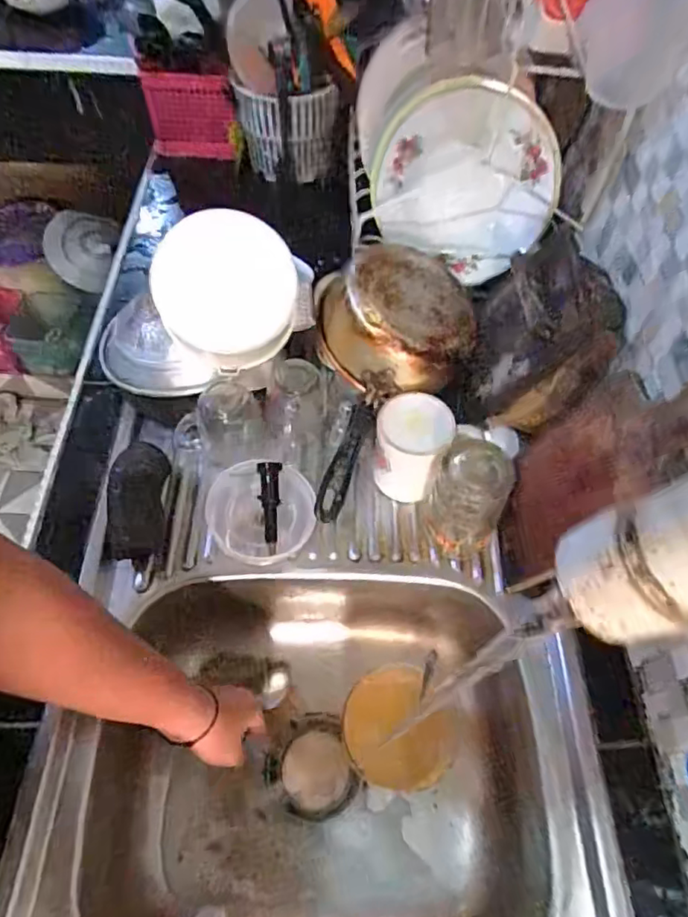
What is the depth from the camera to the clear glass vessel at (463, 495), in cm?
58.4
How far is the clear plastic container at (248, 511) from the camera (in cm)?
61.6
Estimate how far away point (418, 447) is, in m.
0.587
